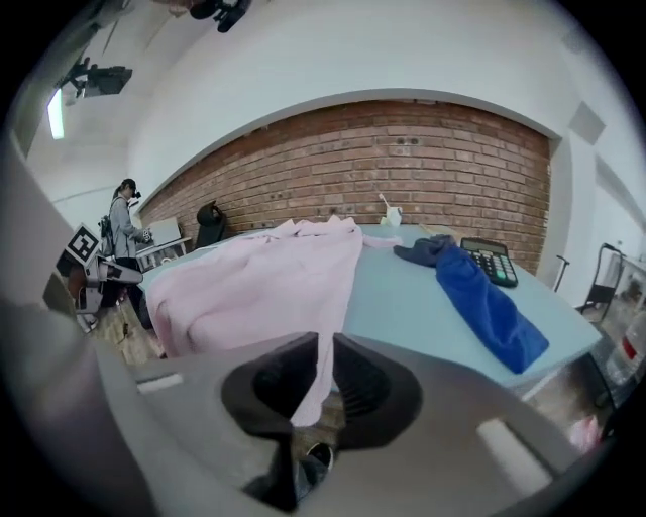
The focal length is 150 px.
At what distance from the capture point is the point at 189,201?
1.19 meters

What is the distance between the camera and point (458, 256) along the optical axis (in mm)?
204

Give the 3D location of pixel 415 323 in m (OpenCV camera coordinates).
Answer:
(0.103, 0.076, 0.153)

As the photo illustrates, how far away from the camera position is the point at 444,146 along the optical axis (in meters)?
0.56

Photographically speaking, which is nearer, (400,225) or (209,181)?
(400,225)

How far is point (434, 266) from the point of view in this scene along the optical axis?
269 millimetres

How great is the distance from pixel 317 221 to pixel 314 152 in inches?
15.82

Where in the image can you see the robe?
(263, 274)

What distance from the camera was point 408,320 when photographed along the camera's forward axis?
0.16 m

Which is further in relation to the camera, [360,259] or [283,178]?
[283,178]

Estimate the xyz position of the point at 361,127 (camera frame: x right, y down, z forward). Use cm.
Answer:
(19.0, -68.6, 64.6)

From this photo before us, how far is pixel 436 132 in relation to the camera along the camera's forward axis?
1.780 feet

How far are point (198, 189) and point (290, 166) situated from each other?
101.0cm

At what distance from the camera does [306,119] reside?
0.70 metres

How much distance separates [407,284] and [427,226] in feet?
2.05

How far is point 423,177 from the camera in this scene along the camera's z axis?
652mm

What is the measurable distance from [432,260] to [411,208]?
58.0 centimetres

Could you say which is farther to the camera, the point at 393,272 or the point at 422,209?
the point at 422,209
